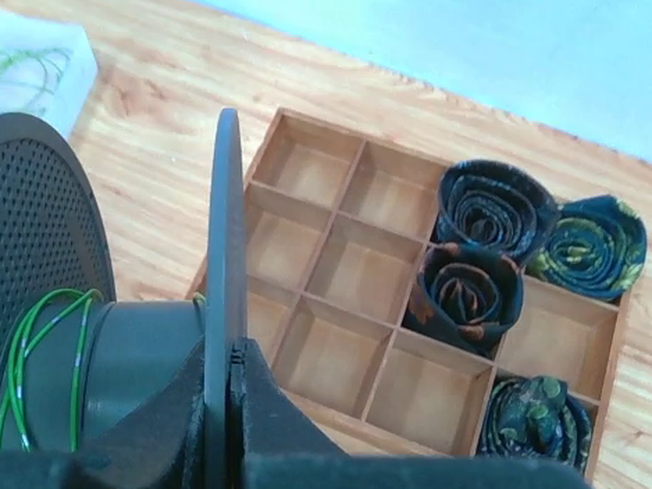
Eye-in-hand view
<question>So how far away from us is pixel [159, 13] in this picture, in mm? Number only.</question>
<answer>691</answer>
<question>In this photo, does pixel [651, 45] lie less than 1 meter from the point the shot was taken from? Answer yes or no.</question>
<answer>Yes.</answer>
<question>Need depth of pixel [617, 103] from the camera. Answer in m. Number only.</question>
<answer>0.608</answer>
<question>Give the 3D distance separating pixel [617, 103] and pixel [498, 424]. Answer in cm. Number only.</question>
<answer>34.0</answer>
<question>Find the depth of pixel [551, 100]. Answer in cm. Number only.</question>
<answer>63.7</answer>
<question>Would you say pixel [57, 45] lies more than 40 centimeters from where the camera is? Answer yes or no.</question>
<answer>Yes.</answer>
